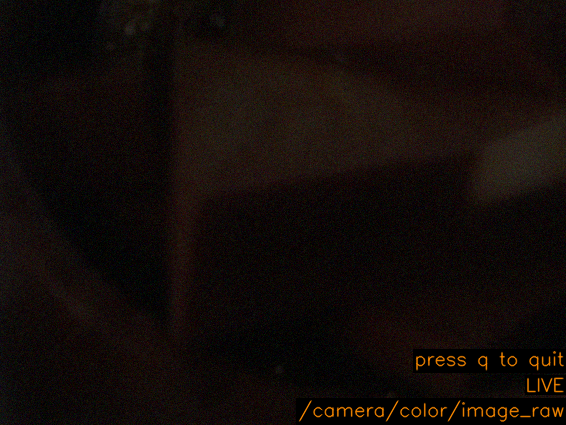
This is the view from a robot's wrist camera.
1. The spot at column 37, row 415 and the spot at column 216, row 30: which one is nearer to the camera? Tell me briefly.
Should be the spot at column 37, row 415.
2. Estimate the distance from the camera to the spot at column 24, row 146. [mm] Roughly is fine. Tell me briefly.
Looks like 87 mm.
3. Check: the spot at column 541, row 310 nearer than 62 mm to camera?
no
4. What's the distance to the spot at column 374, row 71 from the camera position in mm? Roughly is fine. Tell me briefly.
94 mm or so.
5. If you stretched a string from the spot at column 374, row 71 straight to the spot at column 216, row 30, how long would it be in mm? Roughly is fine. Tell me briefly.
About 23 mm, straight-line.
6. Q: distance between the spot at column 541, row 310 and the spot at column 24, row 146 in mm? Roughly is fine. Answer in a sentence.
The distance is about 43 mm.
